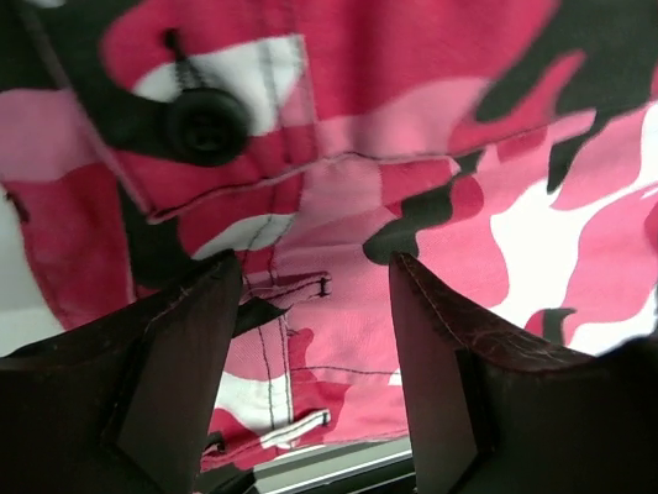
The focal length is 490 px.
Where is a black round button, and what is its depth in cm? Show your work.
Position in the image: (208, 119)
Edge pixels: (168, 127), (247, 127)
Size in the image = 247 - 168 = 79 px
Real size ≈ 1.8 cm
Distance from the camera = focal length × real size / size in the image = 490 × 1.8 / 79 = 11.2 cm
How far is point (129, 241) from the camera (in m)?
0.122
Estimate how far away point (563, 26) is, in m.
0.126
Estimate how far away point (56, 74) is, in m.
0.098
